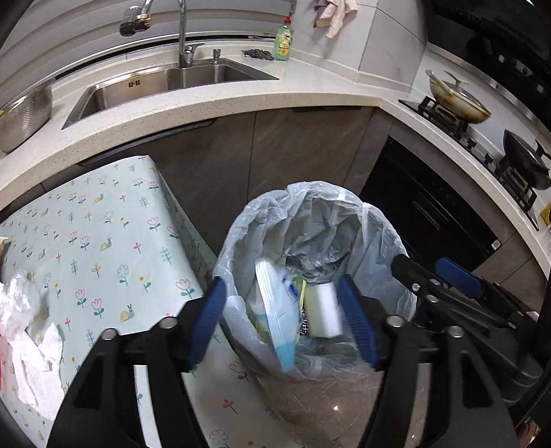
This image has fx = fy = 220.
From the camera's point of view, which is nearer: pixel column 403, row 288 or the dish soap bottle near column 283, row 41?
pixel column 403, row 288

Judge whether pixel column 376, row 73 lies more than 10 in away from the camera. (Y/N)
Y

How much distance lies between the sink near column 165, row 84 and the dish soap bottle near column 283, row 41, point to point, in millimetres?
516 mm

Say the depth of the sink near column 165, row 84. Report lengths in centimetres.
63.5 cm

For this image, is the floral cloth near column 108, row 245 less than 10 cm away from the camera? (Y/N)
N

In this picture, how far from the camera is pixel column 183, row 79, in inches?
25.3 in

